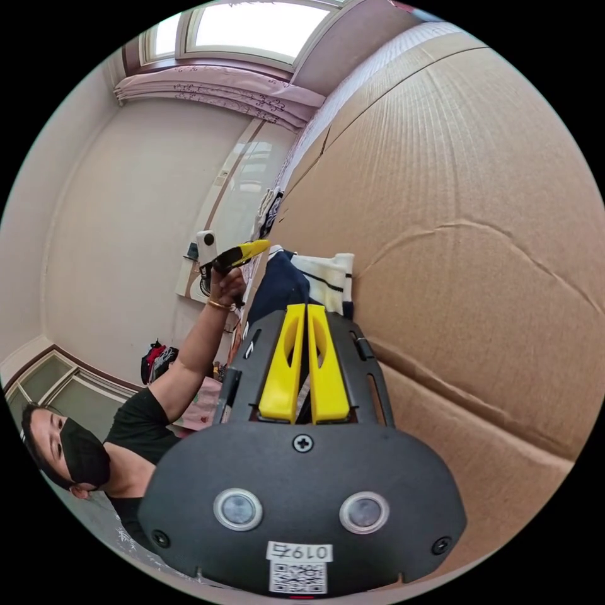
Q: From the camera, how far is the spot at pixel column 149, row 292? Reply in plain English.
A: 4.05 m.
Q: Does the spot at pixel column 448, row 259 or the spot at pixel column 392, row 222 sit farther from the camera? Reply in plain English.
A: The spot at pixel column 392, row 222 is further away.
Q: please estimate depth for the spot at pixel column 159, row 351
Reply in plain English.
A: Its depth is about 4.11 m.
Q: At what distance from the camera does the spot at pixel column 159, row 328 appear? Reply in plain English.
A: The spot at pixel column 159, row 328 sits about 4.40 m away.
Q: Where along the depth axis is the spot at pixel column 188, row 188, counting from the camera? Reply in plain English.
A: Around 3.70 m.
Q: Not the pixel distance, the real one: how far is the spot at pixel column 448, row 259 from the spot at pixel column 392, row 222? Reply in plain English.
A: Around 0.20 m, point to point.
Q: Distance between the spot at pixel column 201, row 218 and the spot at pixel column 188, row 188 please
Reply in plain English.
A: Approximately 1.15 m.
